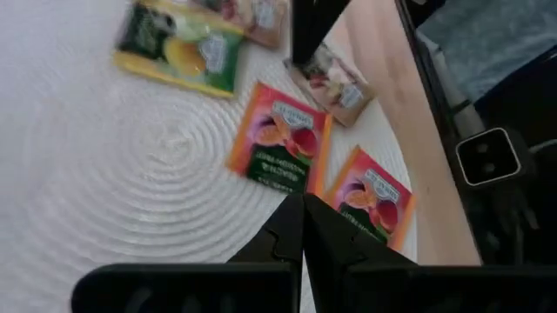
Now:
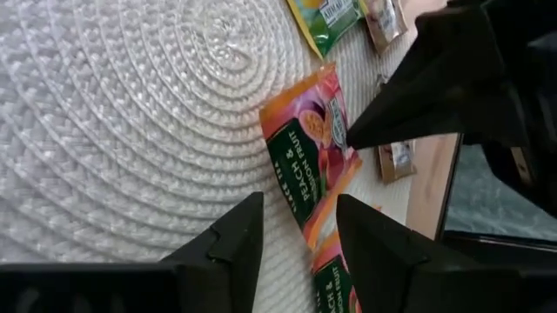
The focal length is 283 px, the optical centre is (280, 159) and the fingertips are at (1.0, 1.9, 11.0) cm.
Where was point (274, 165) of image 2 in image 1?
[258, 180]
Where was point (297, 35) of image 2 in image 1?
[205, 97]
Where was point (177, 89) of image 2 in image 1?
[159, 195]
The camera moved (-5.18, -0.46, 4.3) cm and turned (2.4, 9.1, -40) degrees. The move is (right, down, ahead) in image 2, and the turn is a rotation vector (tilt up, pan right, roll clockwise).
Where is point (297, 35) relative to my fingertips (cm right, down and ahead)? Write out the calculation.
Same point in image 1: (205, 97)
Lens distortion: small
Corrected for the turn = (205, 97) rotated by (-2.4, -9.1, 40) degrees = (216, 56)
Disparity in x = 216 - 297 = -81 px
Pixels from centre = 216 - 280 = -64 px
Depth = (focal length * move right - pixels from centre * move ahead) / disparity = (283 * (-5.18) - (-64) * 4.3) / (-81) = (-1465.94 - (-275.2)) / (-81) = -1190.74 / (-81) = 14.7 cm
Right of the camera = (x - centre x) * depth / focal length = (297 - 280) * 14.7 / 283 = 0.9 cm
Down from the camera = (y - centre y) * depth / focal length = (35 - 159) * 14.7 / 283 = -6.4 cm
From the fingertips = (right, down, depth) - fingertips = (0.9, -6.4, 14.7) - (1.0, 1.9, 11.0) = (-0.1, -8.3, 3.7) cm
Is that point where the fingertips would close? no
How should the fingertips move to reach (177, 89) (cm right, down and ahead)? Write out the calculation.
Same point in image 1: (159, 195)
Lens distortion: small
Corrected for the turn = (159, 195) rotated by (-2.4, -9.1, 40) degrees = (107, 100)
Disparity in x = 107 - 177 = -70 px
Pixels from centre = 107 - 280 = -173 px
Depth = (focal length * move right - pixels from centre * move ahead) / disparity = (283 * (-5.18) - (-173) * 4.3) / (-70) = (-1465.94 - (-743.9)) / (-70) = -722.04 / (-70) = 10.3 cm
Right of the camera = (x - centre x) * depth / focal length = (177 - 280) * 10.3 / 283 = -3.7 cm
Down from the camera = (y - centre y) * depth / focal length = (89 - 159) * 10.3 / 283 = -2.5 cm
From the fingertips = (right, down, depth) - fingertips = (-3.7, -2.5, 10.3) - (1.0, 1.9, 11.0) = (-4.7, -4.4, -0.7) cm
Is that point where the fingertips would close? no
